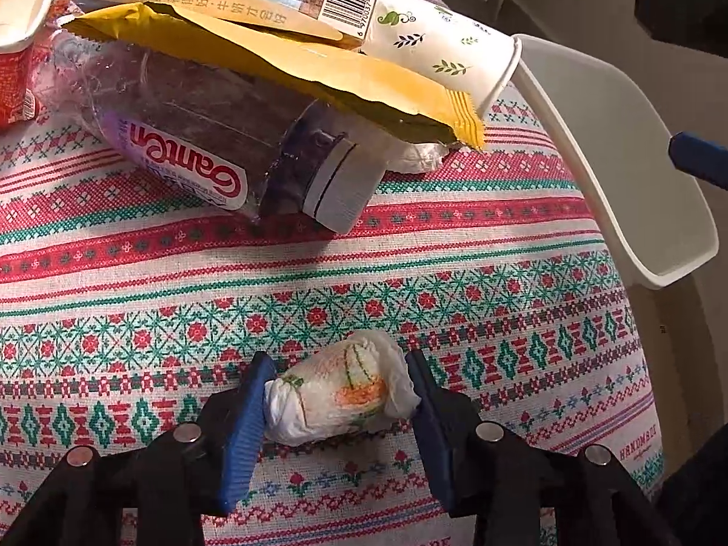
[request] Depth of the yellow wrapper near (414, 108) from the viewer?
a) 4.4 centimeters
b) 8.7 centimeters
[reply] b) 8.7 centimeters
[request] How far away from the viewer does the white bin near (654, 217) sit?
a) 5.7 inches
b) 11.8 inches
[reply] b) 11.8 inches
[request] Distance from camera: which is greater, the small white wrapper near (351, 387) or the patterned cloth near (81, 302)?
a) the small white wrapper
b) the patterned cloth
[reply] b) the patterned cloth
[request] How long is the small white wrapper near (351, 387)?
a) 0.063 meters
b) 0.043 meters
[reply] b) 0.043 meters
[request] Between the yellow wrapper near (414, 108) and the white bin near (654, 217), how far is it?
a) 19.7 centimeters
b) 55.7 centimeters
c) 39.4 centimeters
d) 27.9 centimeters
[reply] c) 39.4 centimeters
